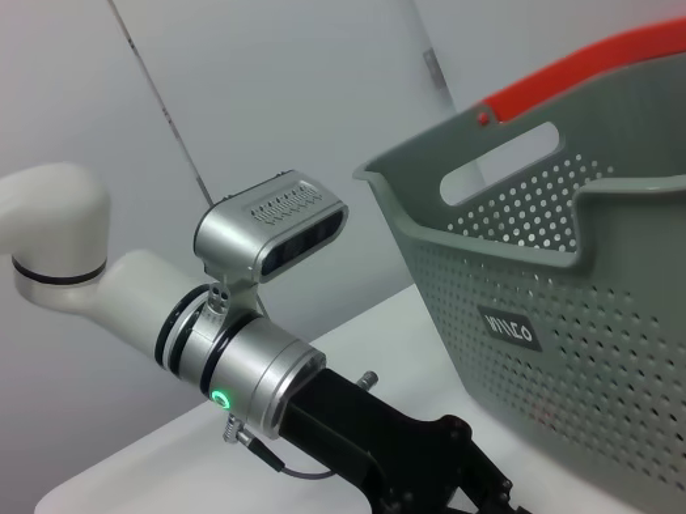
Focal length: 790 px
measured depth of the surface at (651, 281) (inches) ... 12.3
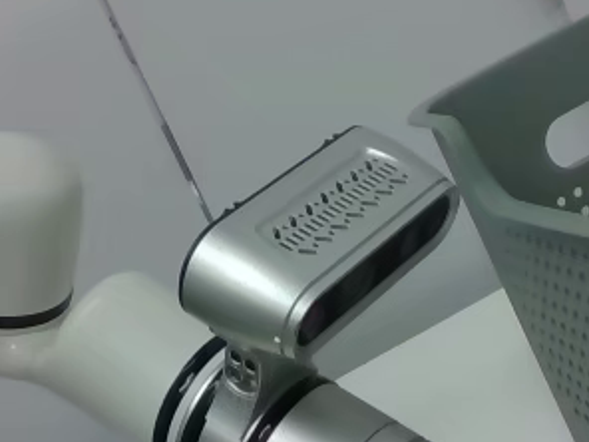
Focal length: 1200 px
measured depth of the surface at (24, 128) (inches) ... 32.5
